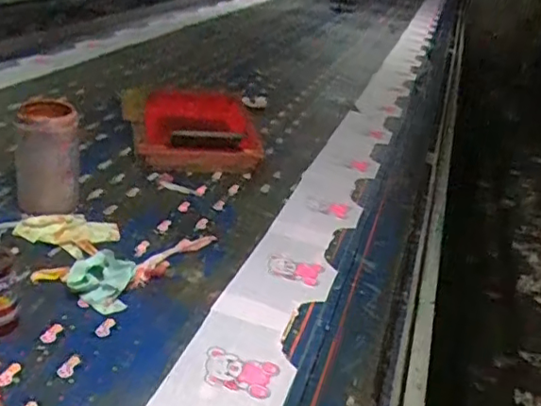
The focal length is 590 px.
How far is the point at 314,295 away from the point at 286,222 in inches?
7.64

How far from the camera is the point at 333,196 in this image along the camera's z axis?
1.257m

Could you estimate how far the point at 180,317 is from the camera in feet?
2.569

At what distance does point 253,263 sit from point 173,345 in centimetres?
22.9

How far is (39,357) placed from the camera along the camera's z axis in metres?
0.688

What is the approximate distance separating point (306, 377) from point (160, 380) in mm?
175

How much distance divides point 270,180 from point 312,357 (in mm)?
558

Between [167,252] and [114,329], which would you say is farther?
[167,252]

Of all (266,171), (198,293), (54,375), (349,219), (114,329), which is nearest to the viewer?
(54,375)

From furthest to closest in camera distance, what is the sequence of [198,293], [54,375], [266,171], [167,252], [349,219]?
[266,171], [349,219], [167,252], [198,293], [54,375]

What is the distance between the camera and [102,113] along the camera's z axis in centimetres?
170.8

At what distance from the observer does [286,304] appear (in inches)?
33.51

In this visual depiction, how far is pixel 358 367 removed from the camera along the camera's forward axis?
0.747 m

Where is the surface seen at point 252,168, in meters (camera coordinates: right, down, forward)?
(-0.038, -0.072, 1.240)

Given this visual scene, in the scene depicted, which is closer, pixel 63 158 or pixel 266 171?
pixel 63 158

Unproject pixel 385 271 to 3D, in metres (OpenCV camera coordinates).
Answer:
(0.199, 0.118, 1.027)

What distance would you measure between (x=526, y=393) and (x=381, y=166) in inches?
51.61

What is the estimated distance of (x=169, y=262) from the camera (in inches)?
35.30

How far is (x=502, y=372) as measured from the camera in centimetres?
230.1

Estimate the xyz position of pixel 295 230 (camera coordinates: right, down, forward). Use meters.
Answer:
(0.043, 0.049, 1.032)

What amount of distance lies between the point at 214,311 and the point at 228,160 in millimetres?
482

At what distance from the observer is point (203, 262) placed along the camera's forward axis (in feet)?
3.027

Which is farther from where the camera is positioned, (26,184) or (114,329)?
(26,184)
